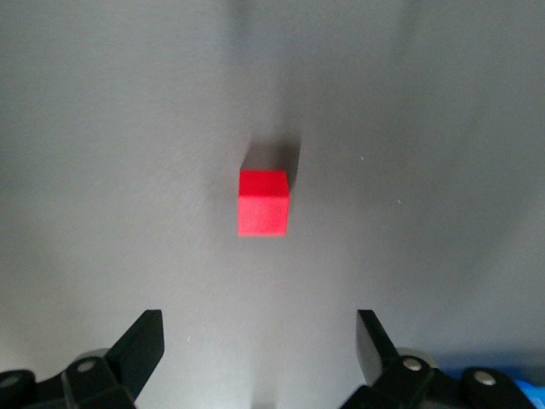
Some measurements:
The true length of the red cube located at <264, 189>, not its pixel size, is 2 inches.
